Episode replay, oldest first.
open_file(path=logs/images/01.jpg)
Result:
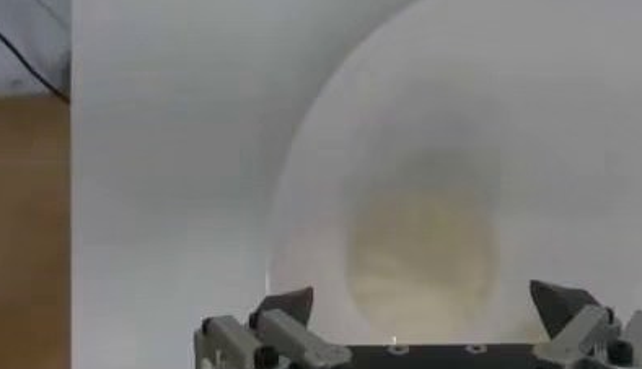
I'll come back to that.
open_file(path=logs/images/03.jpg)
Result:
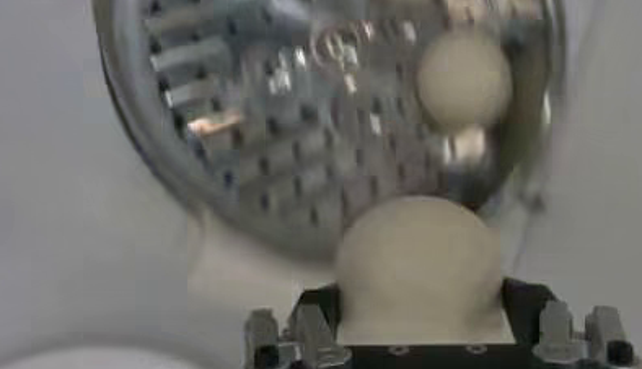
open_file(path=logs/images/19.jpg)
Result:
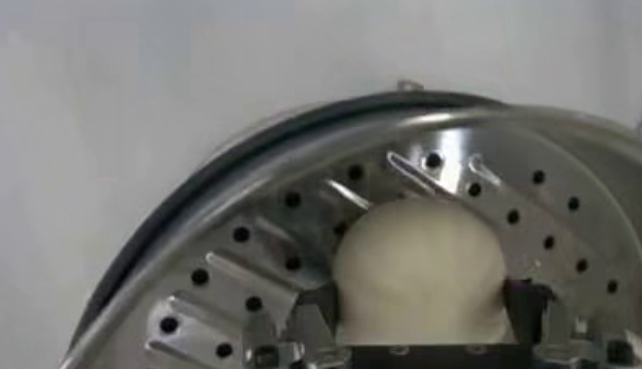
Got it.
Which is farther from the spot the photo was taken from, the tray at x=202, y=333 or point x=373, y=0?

point x=373, y=0

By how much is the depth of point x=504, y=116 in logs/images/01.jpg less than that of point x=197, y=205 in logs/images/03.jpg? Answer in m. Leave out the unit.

0.047

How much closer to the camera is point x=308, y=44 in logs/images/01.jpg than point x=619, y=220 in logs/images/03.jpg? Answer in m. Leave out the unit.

0.324

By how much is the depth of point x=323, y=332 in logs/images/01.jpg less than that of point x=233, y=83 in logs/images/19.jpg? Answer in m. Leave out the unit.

0.060

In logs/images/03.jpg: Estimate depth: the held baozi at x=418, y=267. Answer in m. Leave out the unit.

0.223

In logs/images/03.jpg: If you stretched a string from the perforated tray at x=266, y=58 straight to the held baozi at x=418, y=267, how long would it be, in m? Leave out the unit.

0.202

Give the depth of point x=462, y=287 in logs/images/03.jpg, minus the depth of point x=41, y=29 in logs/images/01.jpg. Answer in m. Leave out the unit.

-0.582

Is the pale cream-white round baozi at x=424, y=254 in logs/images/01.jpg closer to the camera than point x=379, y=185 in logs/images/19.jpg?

no

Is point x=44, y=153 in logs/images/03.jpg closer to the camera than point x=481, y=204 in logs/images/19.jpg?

no

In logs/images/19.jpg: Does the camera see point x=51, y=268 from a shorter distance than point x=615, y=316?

no

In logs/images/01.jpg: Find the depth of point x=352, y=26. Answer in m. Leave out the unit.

0.288

